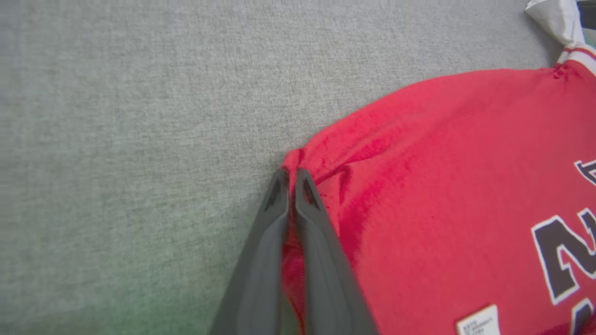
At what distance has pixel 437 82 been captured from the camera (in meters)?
0.14

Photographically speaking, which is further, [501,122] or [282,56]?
[501,122]

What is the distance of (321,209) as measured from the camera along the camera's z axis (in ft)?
0.27

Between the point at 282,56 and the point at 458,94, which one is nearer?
the point at 282,56

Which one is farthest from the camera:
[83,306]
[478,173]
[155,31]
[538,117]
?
[538,117]

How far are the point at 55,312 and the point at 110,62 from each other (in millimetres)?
97

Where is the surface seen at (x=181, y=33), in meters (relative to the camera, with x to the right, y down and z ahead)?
(-0.055, -0.061, 0.108)

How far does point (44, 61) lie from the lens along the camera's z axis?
90mm

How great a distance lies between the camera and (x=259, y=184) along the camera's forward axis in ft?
0.32

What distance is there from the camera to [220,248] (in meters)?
0.09

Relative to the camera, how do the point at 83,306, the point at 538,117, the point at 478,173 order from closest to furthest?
the point at 83,306 → the point at 478,173 → the point at 538,117

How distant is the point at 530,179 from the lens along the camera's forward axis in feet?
0.45

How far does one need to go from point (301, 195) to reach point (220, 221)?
0.03 m

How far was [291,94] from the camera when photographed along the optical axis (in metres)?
0.11

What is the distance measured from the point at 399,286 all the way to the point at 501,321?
6.2cm

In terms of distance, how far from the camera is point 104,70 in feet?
0.31

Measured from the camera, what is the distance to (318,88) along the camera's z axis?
117 mm

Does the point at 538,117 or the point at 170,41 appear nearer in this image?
the point at 170,41

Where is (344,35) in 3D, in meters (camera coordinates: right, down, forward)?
(0.028, -0.073, 0.133)

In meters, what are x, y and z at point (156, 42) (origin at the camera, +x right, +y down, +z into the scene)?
(-0.065, -0.055, 0.103)

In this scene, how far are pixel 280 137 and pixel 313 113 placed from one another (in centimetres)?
2.2

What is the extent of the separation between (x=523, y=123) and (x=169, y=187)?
0.22 meters

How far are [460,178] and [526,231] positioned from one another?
0.173ft
